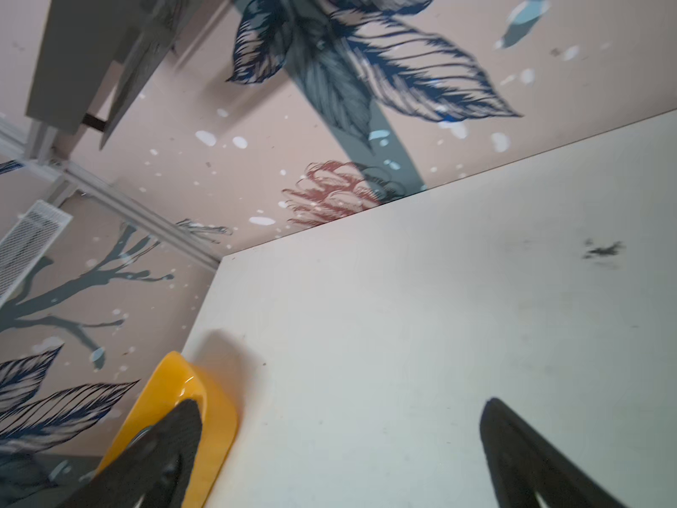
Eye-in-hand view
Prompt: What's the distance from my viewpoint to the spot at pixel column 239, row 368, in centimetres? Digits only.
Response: 50.8

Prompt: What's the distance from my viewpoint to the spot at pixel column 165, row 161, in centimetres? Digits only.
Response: 55.4

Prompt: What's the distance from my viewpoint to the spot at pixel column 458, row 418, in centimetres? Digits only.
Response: 27.1

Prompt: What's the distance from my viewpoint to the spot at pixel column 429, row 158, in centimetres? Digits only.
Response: 41.4

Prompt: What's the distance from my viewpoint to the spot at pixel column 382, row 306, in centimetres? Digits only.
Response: 38.4

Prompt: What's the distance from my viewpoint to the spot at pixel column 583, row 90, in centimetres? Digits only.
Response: 30.3

